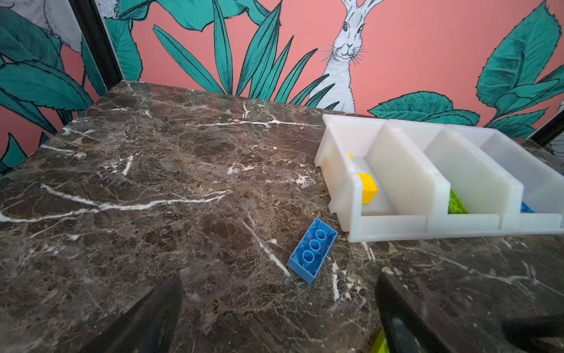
**Question:** how far from the yellow lego located at 369,186 are the gripper tips right now
**Answer:** 24.2 centimetres

**Question:** Find the left/right offset of the blue brick located at 308,256 relative to the tips of the gripper.
**Answer:** right 3.9 centimetres

**Question:** Teleop check — nudging the hand 6 centimetres forward, would it still be short of the blue brick located at 308,256? (yes/no)
**Answer:** yes

